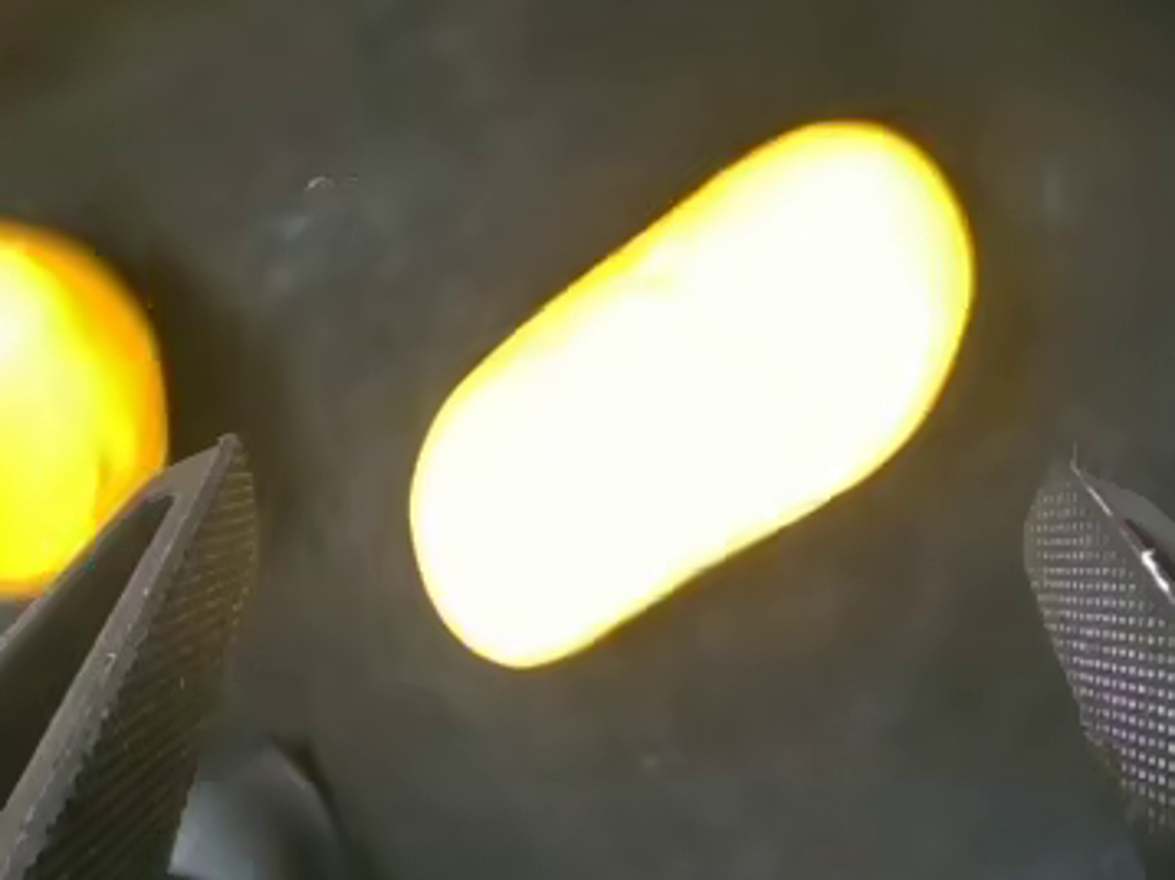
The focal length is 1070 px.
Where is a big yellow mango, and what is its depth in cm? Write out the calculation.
Pixel: (717, 382)
Endpoints: (432, 593), (953, 205)
Size in pixels = √((953 - 432)² + (593 - 205)²) = 650 px
Actual size ≈ 11.6 cm
Distance from the camera = focal length · actual size / size in pixels = 1070 · 11.6 / 650 = 19.1 cm
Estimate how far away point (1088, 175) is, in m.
0.199
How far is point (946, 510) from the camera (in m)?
0.219
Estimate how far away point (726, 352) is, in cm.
17.3
